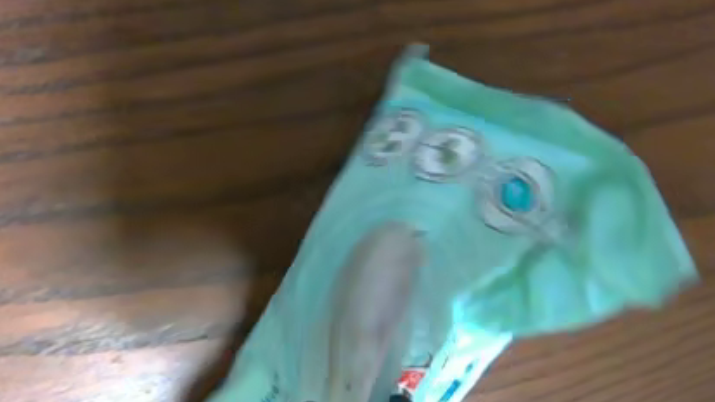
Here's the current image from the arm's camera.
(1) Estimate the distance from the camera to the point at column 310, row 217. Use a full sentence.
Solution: Relative to the camera, the point at column 310, row 217 sits at a depth of 13.8 centimeters.
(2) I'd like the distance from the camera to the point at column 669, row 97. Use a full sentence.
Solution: The camera's distance to the point at column 669, row 97 comes out to 16.2 centimeters.
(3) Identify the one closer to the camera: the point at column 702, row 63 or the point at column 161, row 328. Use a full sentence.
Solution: Of the two, the point at column 702, row 63 and the point at column 161, row 328, the one nearest the camera is the point at column 161, row 328.
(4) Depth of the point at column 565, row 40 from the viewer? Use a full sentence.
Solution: The depth of the point at column 565, row 40 is 15.3 centimeters.
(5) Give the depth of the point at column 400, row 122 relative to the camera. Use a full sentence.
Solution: From the lens, the point at column 400, row 122 is about 13.5 centimeters away.
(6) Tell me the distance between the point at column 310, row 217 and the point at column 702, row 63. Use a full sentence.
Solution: The direct distance between the point at column 310, row 217 and the point at column 702, row 63 works out to 12.0 centimeters.
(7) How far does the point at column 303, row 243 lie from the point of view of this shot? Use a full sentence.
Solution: The point at column 303, row 243 has a depth from the camera of 13.2 centimeters.
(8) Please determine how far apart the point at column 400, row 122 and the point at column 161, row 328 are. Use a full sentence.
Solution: The estimated distance from the point at column 161, row 328 to the point at column 400, row 122 is 7.5 centimeters.
